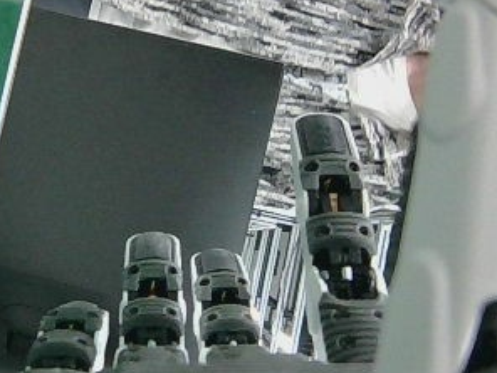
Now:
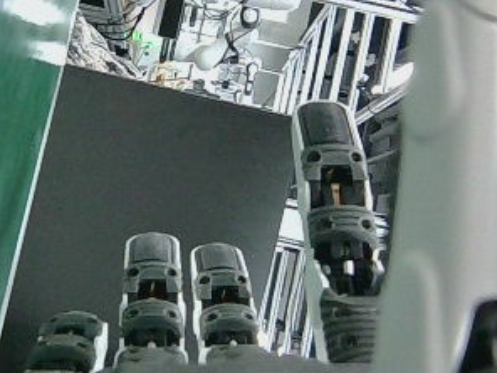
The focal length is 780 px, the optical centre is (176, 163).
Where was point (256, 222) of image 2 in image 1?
[226, 165]
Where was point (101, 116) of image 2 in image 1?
[74, 61]
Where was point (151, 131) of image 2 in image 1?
[124, 76]
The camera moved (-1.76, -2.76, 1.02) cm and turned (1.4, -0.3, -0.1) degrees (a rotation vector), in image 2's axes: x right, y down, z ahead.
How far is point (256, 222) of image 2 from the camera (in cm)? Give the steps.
Match in image 1: (226, 165)
Lens distortion: small
Corrected for the turn = (226, 165) rotated by (-1.4, 0.3, 0.1) degrees = (230, 184)
Shift in y = 184 - 222 = -38 px
Pixels from centre = 184 - 163 = 21 px
Depth = (focal length * move down - pixels from centre * move ahead) / shift = (780 * (-2.76) - 21 * 1.02) / (-38) = (-2152.8 - 21.42) / (-38) = -2174.22 / (-38) = 57.2 cm
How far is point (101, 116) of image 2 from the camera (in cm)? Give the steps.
Match in image 1: (74, 61)
Lens distortion: small
Corrected for the turn = (74, 61) rotated by (-1.4, 0.3, 0.1) degrees = (79, 80)
Shift in y = 80 - 116 = -36 px
Pixels from centre = 80 - 163 = -83 px
Depth = (focal length * move down - pixels from centre * move ahead) / shift = (780 * (-2.76) - (-83) * 1.02) / (-36) = (-2152.8 - (-84.66)) / (-36) = -2068.14 / (-36) = 57.4 cm
